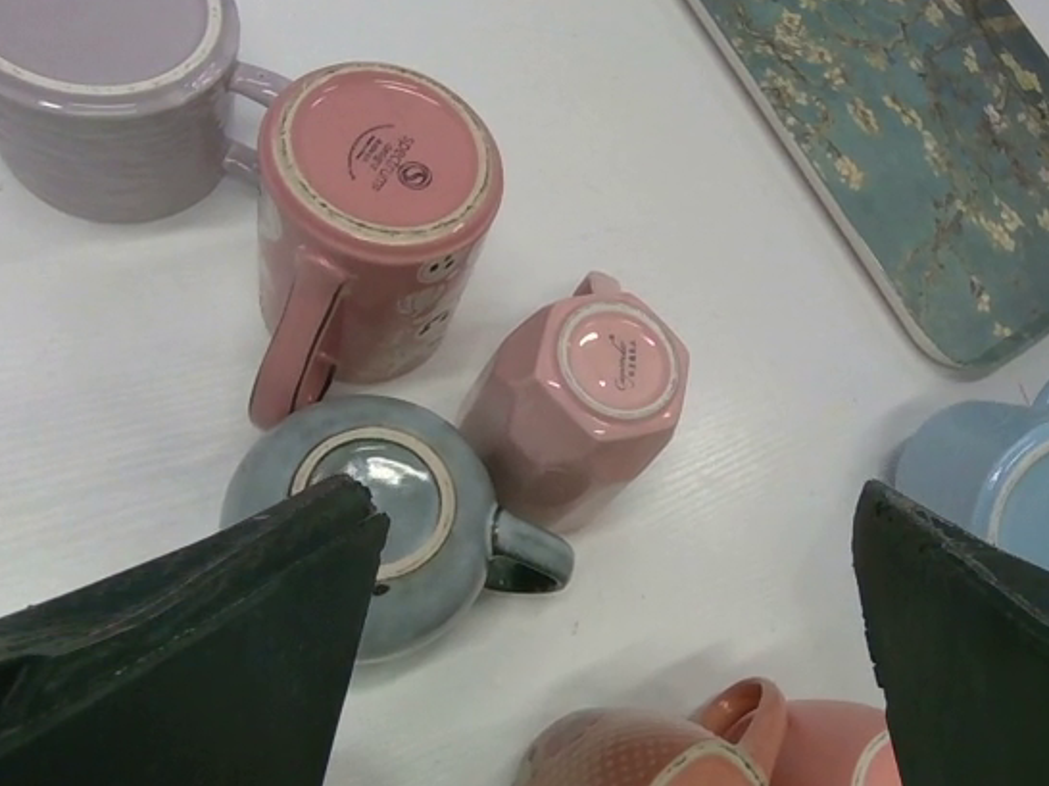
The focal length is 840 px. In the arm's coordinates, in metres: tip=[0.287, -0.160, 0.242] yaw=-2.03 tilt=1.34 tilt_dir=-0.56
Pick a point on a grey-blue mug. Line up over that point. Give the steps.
Grey-blue mug: at (465, 548)
Going straight down, the gripper lands at: (445, 634)
Error right in the picture ≈ 0.001 m
Error up in the picture ≈ 0.026 m
Picture right, in the arm's axes = (cos(yaw), sin(yaw)) = (cos(-2.03), sin(-2.03)) = (-0.443, -0.896)
Picture up, in the arm's axes = (-sin(yaw), cos(yaw)) = (0.896, -0.443)
Move = error right × picture right + error up × picture up = 0.001 × (-0.443, -0.896) + 0.026 × (0.896, -0.443) = (0.023, -0.012) m
Goal = tip + move = (0.287, -0.160) + (0.023, -0.012) = (0.310, -0.172) m
Distance to move = √(0.023² + (-0.012)²) = 0.026 m
Lined up before moving (within 0.02 m)? 0.026 ≥ 0.02, so no
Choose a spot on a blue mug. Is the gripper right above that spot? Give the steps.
Blue mug: at (1030, 475)
Going straight down, the gripper lands at: (445, 634)
Error right in the picture ≈ 0.253 m
Error up in the picture ≈ 0.083 m
Picture right, in the arm's axes = (cos(yaw), sin(yaw)) = (cos(-2.03), sin(-2.03)) = (-0.443, -0.896)
Picture up, in the arm's axes = (-sin(yaw), cos(yaw)) = (0.896, -0.443)
Move = error right × picture right + error up × picture up = 0.253 × (-0.443, -0.896) + 0.083 × (0.896, -0.443) = (-0.038, -0.263) m
Goal = tip + move = (0.287, -0.160) + (-0.038, -0.263) = (0.249, -0.423) m
Distance to move = √((-0.038)² + (-0.263)²) = 0.266 m
Lined up (within 0.02 m)? 0.266 ≥ 0.02, so no
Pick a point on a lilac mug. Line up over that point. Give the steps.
Lilac mug: at (79, 20)
Going straight down, the gripper lands at: (445, 634)
Error right in the picture ≈ -0.160 m
Error up in the picture ≈ 0.204 m
Picture right, in the arm's axes = (cos(yaw), sin(yaw)) = (cos(-2.03), sin(-2.03)) = (-0.443, -0.896)
Picture up, in the arm's axes = (-sin(yaw), cos(yaw)) = (0.896, -0.443)
Move = error right × picture right + error up × picture up = -0.160 × (-0.443, -0.896) + 0.204 × (0.896, -0.443) = (0.254, 0.053) m
Goal = tip + move = (0.287, -0.160) + (0.254, 0.053) = (0.541, -0.107) m
Distance to move = √(0.254² + 0.053²) = 0.259 m
Lined up before moving (within 0.02 m)? 0.259 ≥ 0.02, so no
